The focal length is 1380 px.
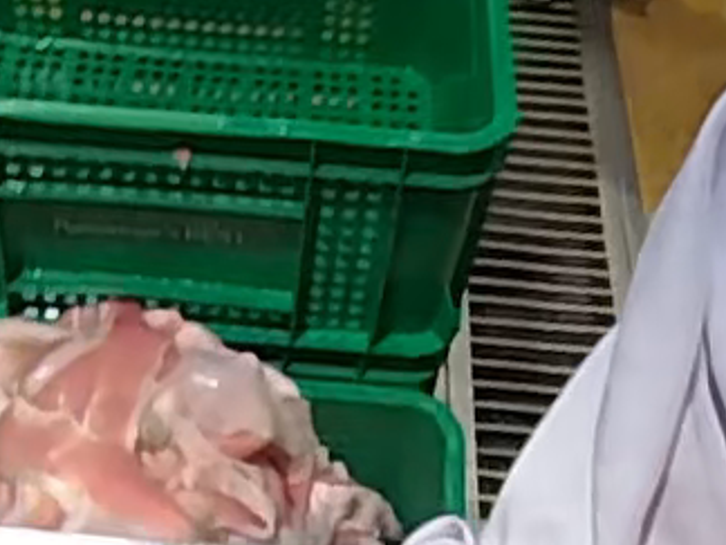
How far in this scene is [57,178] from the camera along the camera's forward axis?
0.99 meters

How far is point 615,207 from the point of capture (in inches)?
81.51

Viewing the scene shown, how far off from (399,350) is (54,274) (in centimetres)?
28.9

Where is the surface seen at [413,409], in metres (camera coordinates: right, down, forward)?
(0.039, 0.109, 1.123)

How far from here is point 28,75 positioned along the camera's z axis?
4.229ft

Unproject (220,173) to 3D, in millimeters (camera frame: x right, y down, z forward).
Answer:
(-103, -72, 994)

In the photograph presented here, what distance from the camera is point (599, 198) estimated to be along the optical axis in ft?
6.76

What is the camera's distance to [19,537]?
0.62 meters

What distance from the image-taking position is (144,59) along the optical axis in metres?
1.29

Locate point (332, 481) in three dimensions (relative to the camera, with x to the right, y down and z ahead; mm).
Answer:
(-27, 175, 1178)

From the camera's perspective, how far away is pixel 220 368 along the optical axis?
3.586 feet

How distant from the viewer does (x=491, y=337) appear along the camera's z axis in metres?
1.83

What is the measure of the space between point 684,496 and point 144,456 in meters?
0.66

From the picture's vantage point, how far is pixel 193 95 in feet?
4.39

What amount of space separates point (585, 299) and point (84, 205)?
1163mm

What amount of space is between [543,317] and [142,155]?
101.7cm

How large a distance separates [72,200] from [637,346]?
64.6 centimetres
